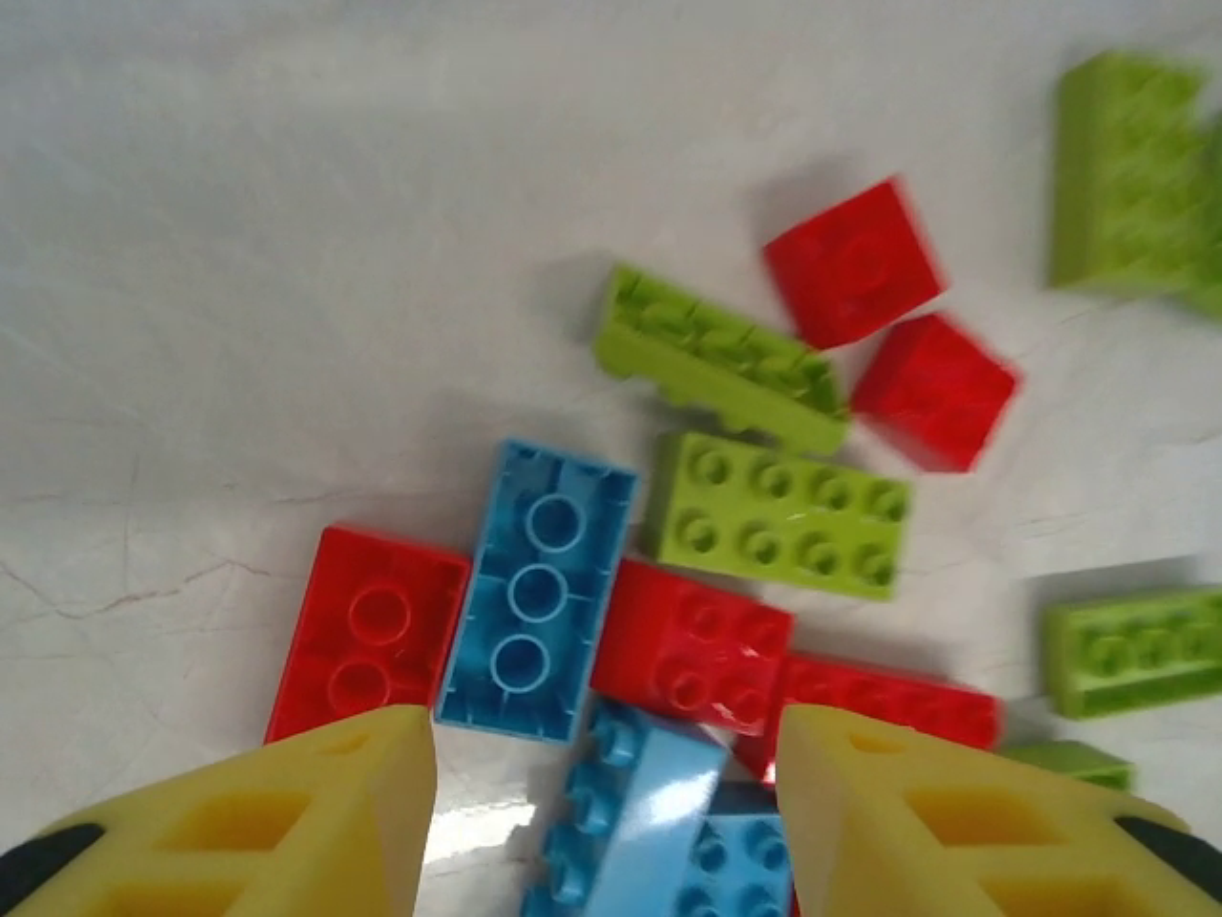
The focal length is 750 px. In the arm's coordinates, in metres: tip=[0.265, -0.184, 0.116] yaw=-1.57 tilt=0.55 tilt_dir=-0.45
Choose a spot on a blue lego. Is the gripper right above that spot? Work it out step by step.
Blue lego: pixel (548, 549)
Spot straight below the gripper: (516, 632)
Error right in the picture ≈ 0.007 m
Error up in the picture ≈ 0.019 m
Picture right, in the arm's axes = (cos(yaw), sin(yaw)) = (cos(-1.57), sin(-1.57)) = (0.001, -1.000)
Picture up, in the arm's axes = (-sin(yaw), cos(yaw)) = (1.000, 0.001)
Move = error right * picture right + error up * picture up = 0.007 * (0.001, -1.000) + 0.019 * (1.000, 0.001) = (0.019, -0.007) m
Goal = tip + move = (0.265, -0.184) + (0.019, -0.007) = (0.284, -0.191) m
Distance to move = sqrt(0.019^2 + (-0.007)^2) = 0.02025 m
Lined up (within 0.02 m)? 0.02025 >= 0.02, so no
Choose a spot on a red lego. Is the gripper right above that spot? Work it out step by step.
Red lego: pixel (384, 593)
Spot straight below the gripper: (516, 632)
Error right in the picture ≈ -0.029 m
Error up in the picture ≈ 0.010 m
Picture right, in the arm's axes = (cos(yaw), sin(yaw)) = (cos(-1.57), sin(-1.57)) = (0.001, -1.000)
Picture up, in the arm's axes = (-sin(yaw), cos(yaw)) = (1.000, 0.001)
Move = error right * picture right + error up * picture up = -0.029 * (0.001, -1.000) + 0.010 * (1.000, 0.001) = (0.010, 0.029) m
Goal = tip + move = (0.265, -0.184) + (0.010, 0.029) = (0.275, -0.155) m
Distance to move = sqrt(0.010^2 + 0.029^2) = 0.031 m
Lined up (within 0.02 m)? 0.031 >= 0.02, so no
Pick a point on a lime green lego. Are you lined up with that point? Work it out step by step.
Lime green lego: pixel (707, 358)
Spot straight below the gripper: (516, 632)
Error right in the picture ≈ 0.045 m
Error up in the picture ≈ 0.063 m
Picture right, in the arm's axes = (cos(yaw), sin(yaw)) = (cos(-1.57), sin(-1.57)) = (0.001, -1.000)
Picture up, in the arm's axes = (-sin(yaw), cos(yaw)) = (1.000, 0.001)
Move = error right * picture right + error up * picture up = 0.045 * (0.001, -1.000) + 0.063 * (1.000, 0.001) = (0.063, -0.045) m
Goal = tip + move = (0.265, -0.184) + (0.063, -0.045) = (0.328, -0.229) m
Distance to move = sqrt(0.063^2 + (-0.045)^2) = 0.077 m
Lined up (within 0.02 m)? 0.077 >= 0.02, so no
